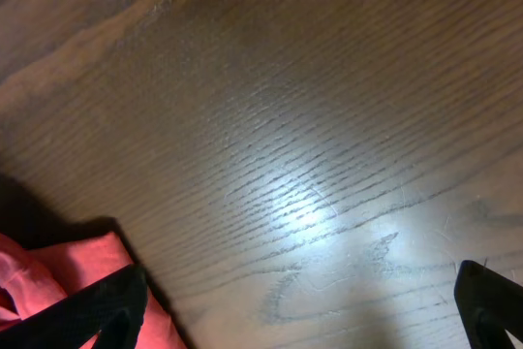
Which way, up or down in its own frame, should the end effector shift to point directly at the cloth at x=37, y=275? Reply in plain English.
To aim directly at the cloth at x=37, y=275, the end effector must shift, in its own frame, down.
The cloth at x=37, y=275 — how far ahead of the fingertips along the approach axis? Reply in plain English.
Along the gripper's pointing direction, the cloth at x=37, y=275 lies ahead of the fingertips by 8 cm.
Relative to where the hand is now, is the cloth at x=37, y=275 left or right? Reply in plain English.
With the gripper as reference, the cloth at x=37, y=275 sits to the left.
